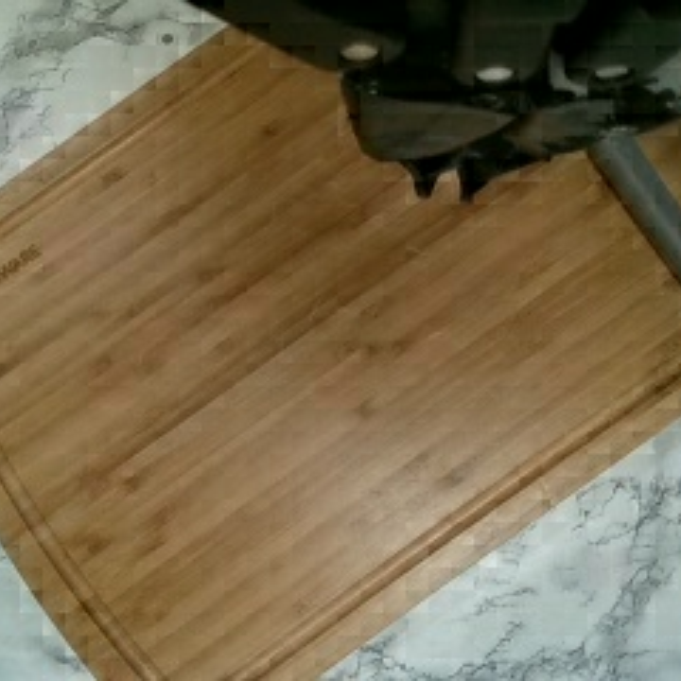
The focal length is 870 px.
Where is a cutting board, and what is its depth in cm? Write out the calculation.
Pixel: (305, 384)
Opposite edges: (4, 543), (522, 170)
Span in pixels = sqrt((522 - 4)^2 + (543 - 170)^2) = 638 px
Real span: about 32.0 cm
Distance = focal length * real span / span in pixels = 870 * 32.0 / 638 = 43.6 cm
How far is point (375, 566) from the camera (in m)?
0.420
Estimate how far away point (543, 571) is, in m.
0.428
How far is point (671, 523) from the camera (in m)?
0.425
